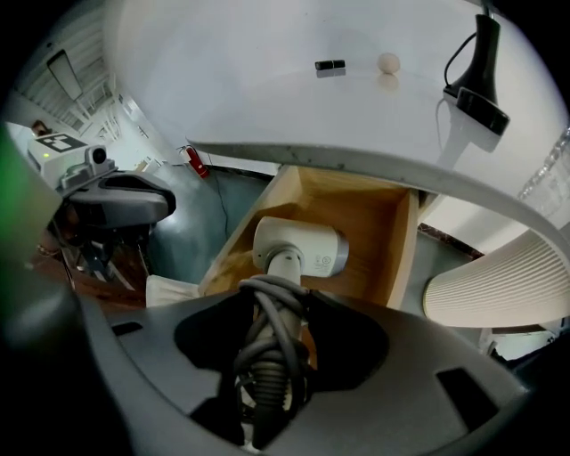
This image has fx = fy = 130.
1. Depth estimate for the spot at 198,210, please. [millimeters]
1383 millimeters.
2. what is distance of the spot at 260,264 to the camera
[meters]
0.140 meters.
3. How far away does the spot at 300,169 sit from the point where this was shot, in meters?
0.246 meters.
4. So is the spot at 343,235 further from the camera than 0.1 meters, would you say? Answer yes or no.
Yes.
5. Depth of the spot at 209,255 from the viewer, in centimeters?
106.3 centimeters.
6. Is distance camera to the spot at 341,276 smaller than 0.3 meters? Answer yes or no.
Yes.
